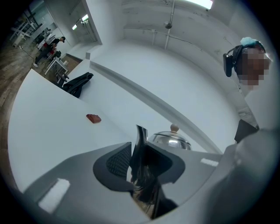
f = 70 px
Ranking the spot at (94, 77) and the spot at (132, 75) by depth, the farther comes out as the spot at (94, 77).
The Euclidean distance from the spot at (157, 100) to the spot at (124, 99) measures 22.8 inches.
From the spot at (141, 69) to the spot at (94, 77) it is 49.7 inches.
Measured from the camera, the spot at (124, 99) is 46.8 inches away.
Looking through the camera, the spot at (180, 86) is about 42.0 inches away.
From the viewpoint of this photo, the spot at (157, 105) is 44.7 inches away.
